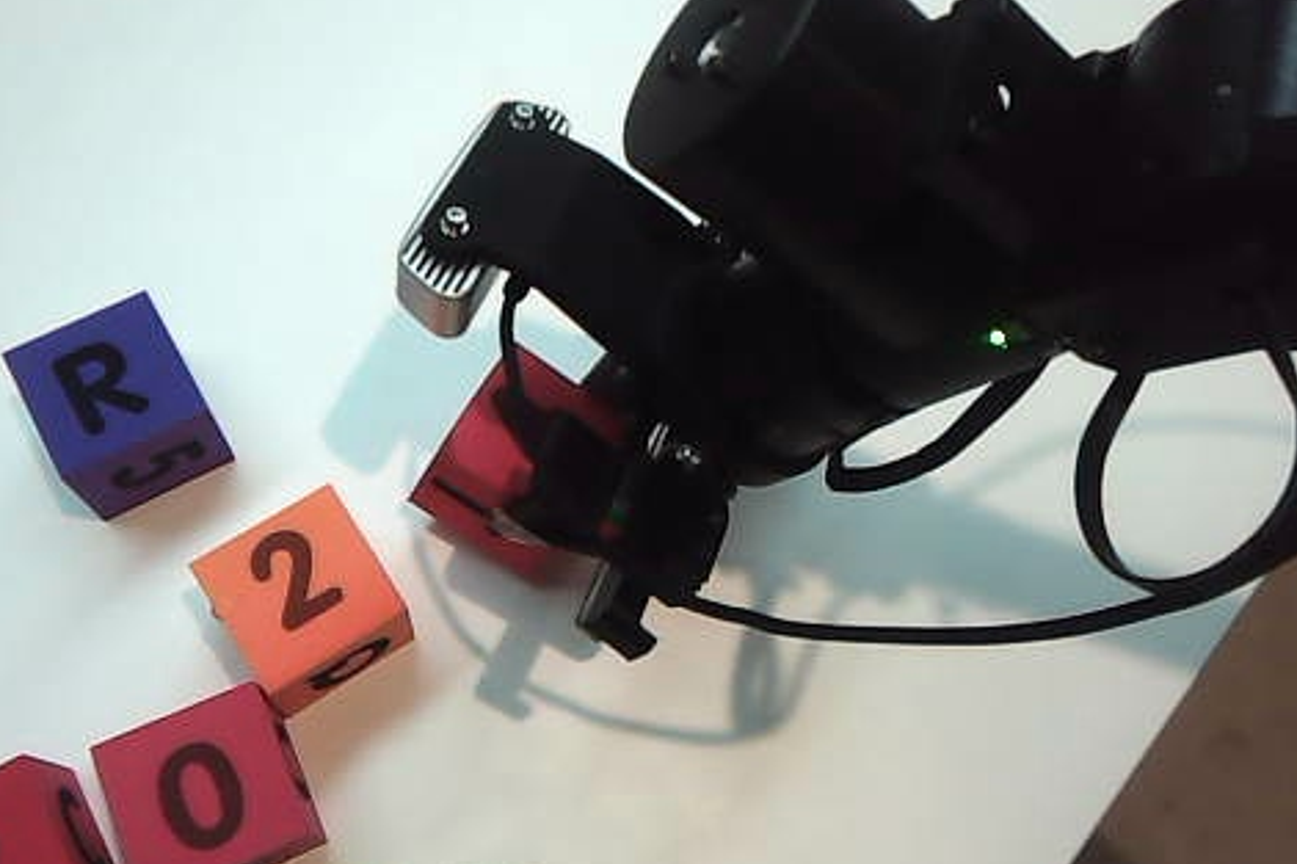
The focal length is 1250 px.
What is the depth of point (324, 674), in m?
0.41
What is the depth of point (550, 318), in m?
0.50
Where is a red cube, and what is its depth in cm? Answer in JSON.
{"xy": [208, 790], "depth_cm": 37.5}
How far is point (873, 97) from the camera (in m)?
0.24
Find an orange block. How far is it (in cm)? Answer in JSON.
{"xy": [299, 586], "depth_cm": 39.9}
